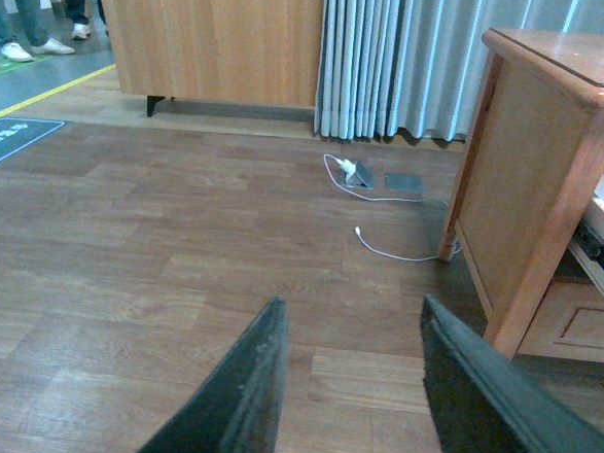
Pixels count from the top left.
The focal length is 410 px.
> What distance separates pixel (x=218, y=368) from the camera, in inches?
The depth is 2.9 inches.
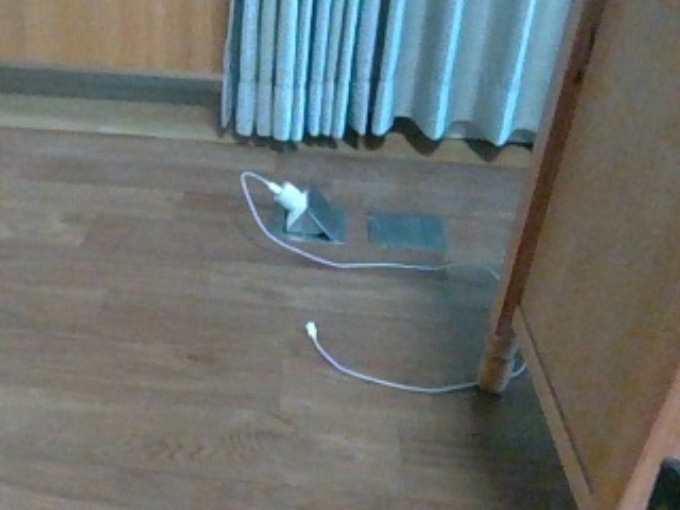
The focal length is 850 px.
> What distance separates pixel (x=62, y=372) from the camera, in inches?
The depth is 38.8 inches.
